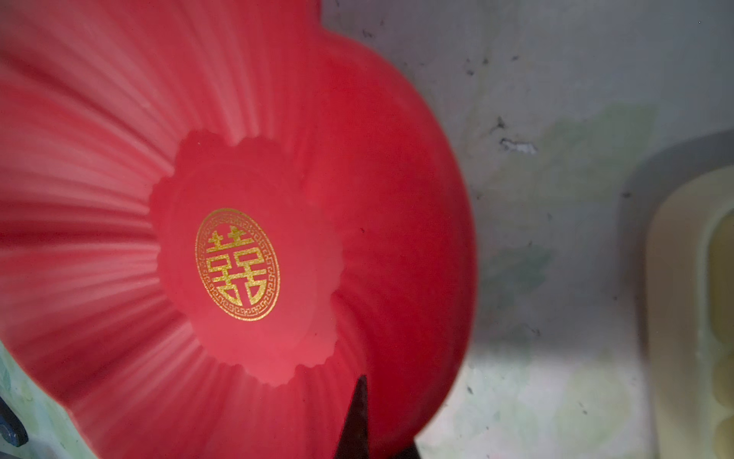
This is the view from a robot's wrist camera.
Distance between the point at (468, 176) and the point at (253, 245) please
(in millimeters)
106mm
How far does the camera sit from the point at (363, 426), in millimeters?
69mm
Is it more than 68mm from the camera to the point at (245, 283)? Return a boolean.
true
